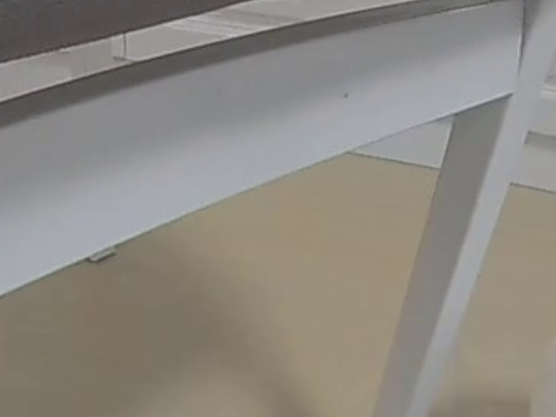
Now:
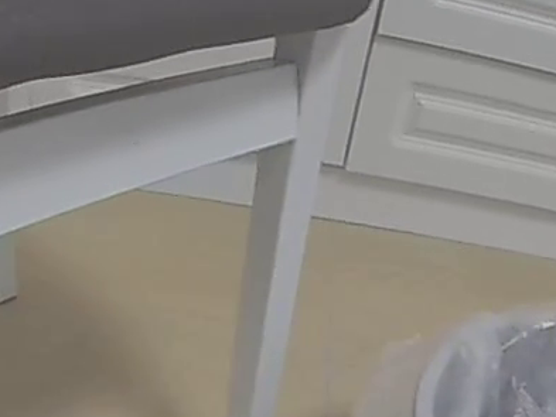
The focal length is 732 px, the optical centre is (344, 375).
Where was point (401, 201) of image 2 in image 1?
[528, 154]
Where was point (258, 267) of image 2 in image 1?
[439, 245]
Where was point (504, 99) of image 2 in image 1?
out of view
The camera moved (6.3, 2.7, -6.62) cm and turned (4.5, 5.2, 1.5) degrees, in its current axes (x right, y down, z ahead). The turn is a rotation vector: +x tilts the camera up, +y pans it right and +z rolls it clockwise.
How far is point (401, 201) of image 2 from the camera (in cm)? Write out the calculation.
In image 1: (528, 154)
Lens distortion: too large to triangulate
Depth by eye ≈ 95.9 cm
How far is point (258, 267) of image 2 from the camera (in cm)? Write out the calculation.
In image 1: (439, 245)
Lens distortion: small
Without the rotation = (439, 245) rotated by (-4.5, -5.2, -1.5) degrees = (369, 303)
Disparity in x = 369 - 258 = 111 px
Pixels from centre = 369 - 344 = 25 px
Depth = (focal length * move right - pixels from centre * move ahead) / disparity = (732 * 6.3 - 25 * (-6.62)) / 111 = (4611.6 - (-165.5)) / 111 = 4777.1 / 111 = 43.0 cm
